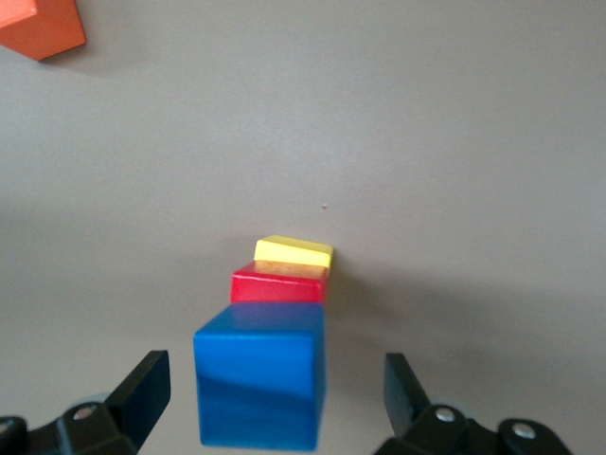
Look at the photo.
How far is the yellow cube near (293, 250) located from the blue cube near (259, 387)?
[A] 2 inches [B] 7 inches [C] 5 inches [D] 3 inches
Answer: C
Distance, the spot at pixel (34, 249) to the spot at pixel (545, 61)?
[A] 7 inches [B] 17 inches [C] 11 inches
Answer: B
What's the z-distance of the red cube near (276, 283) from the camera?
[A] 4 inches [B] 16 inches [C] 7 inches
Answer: C
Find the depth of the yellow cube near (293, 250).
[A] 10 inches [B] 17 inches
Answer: A
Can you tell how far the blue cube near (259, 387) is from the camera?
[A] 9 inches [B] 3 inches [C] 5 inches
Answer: C
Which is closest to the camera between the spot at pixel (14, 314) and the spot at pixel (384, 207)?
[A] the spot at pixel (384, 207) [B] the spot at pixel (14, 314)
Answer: A
